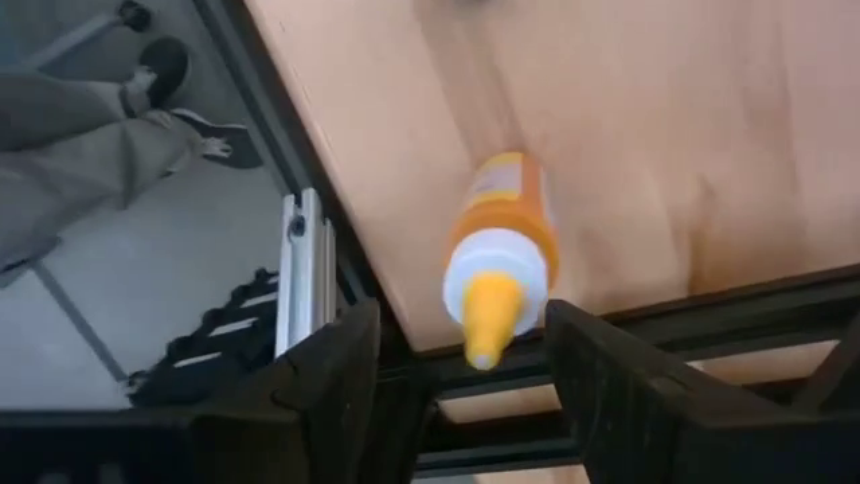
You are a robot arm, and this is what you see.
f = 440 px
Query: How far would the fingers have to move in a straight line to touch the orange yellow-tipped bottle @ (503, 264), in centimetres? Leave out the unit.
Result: 1.6
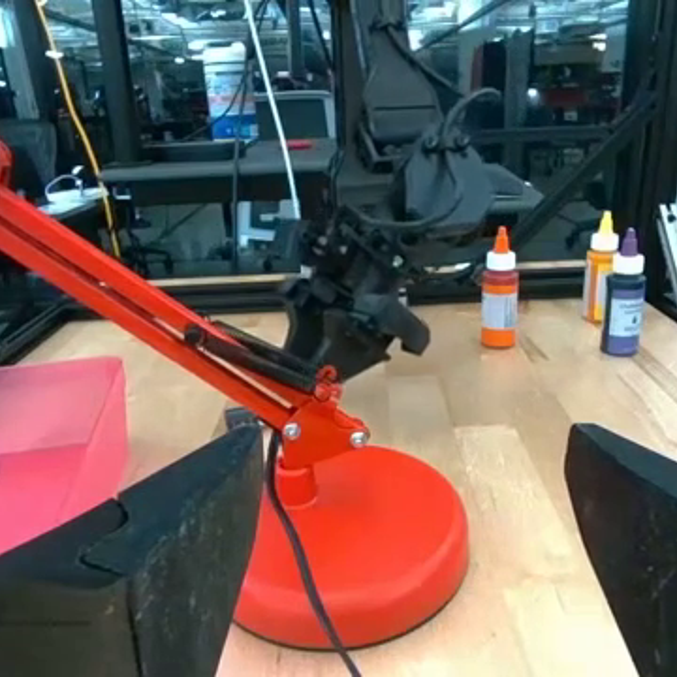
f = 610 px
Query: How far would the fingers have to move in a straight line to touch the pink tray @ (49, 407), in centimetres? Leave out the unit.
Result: 43.5
